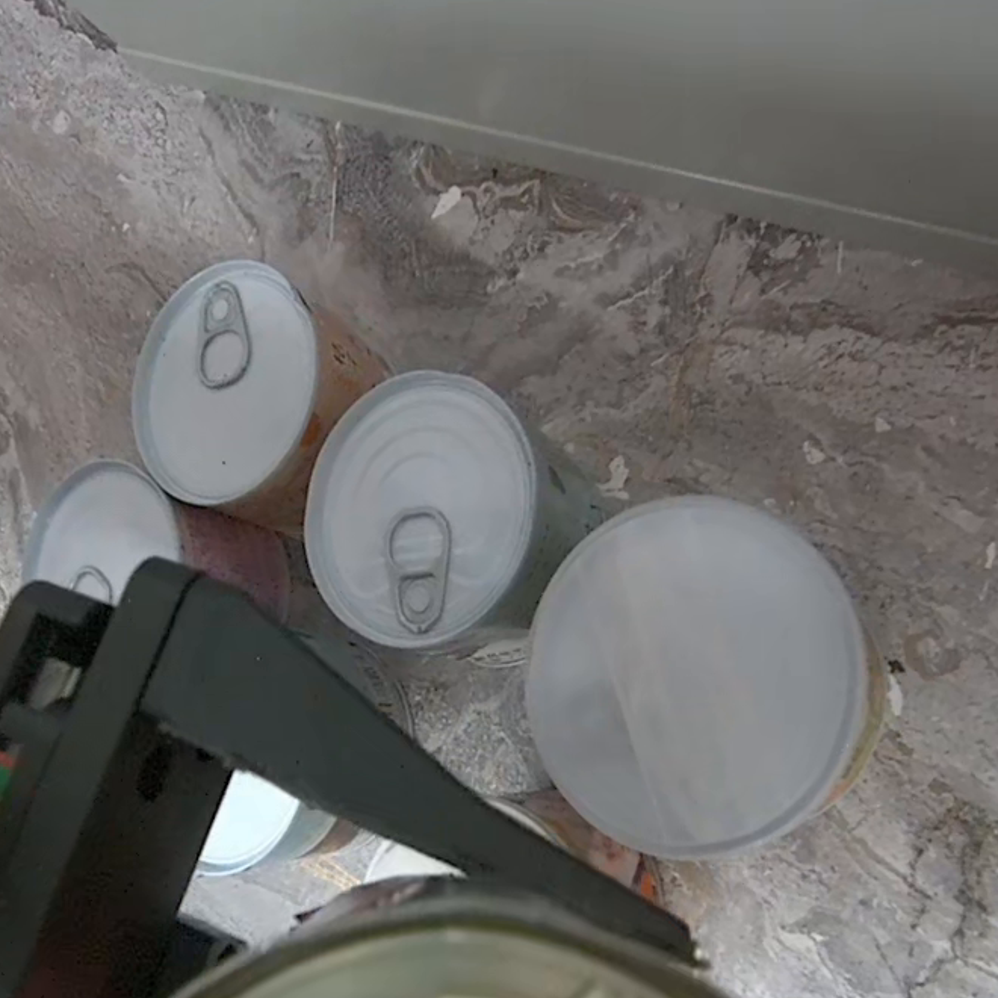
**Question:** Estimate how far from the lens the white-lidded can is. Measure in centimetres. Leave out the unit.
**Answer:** 22.3

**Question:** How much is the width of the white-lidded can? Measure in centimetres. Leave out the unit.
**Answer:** 7.7

